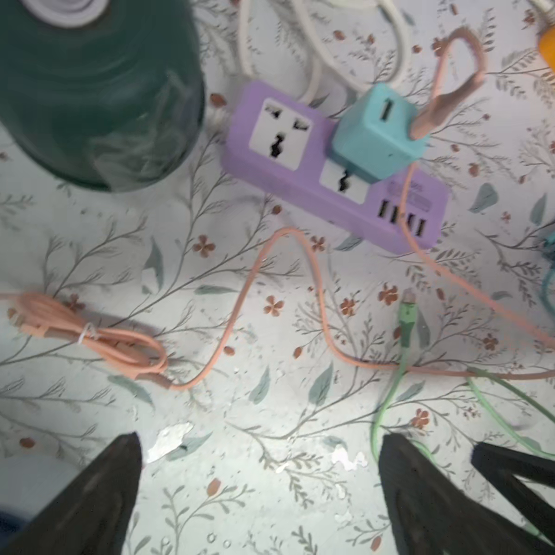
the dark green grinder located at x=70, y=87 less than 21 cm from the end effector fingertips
yes
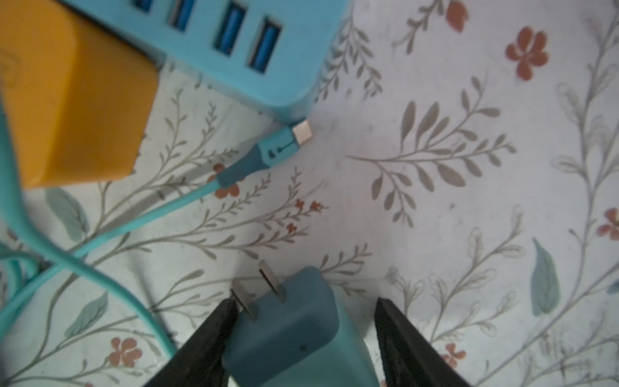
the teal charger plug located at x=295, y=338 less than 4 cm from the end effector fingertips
yes
